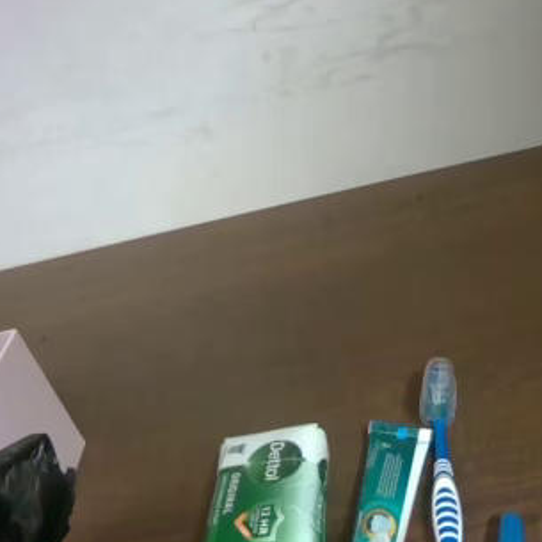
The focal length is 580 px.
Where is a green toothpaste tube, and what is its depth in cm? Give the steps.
Pixel: (395, 454)
Edge pixels: (359, 497), (413, 506)
Size in the image = √((413 − 359)² + (506 − 497)²) = 55 px
Real size ≈ 2.5 cm
Depth = focal length × real size ÷ size in the image = 580 × 2.5 ÷ 55 = 26.4 cm
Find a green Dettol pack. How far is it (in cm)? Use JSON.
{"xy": [263, 541], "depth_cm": 24.2}
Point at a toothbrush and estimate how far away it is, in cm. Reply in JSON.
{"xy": [438, 395], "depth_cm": 31.0}
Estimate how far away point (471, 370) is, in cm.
35.0
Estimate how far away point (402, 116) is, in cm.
59.8
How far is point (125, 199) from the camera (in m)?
0.612
